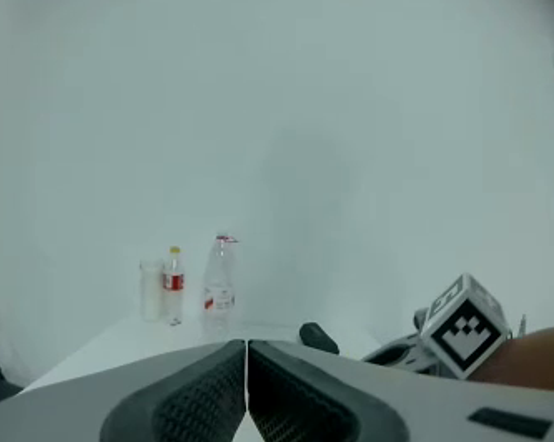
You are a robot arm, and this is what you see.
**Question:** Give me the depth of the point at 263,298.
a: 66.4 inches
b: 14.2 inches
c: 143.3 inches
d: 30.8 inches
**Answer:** d

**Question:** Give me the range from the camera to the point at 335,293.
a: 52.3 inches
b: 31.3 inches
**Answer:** b

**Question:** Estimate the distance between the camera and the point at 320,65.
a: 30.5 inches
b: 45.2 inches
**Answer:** a

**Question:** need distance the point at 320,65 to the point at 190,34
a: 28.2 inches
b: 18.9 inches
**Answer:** b

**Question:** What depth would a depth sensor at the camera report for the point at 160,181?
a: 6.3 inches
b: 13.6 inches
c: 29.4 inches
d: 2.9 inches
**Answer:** c

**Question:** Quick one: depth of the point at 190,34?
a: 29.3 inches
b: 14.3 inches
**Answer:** a

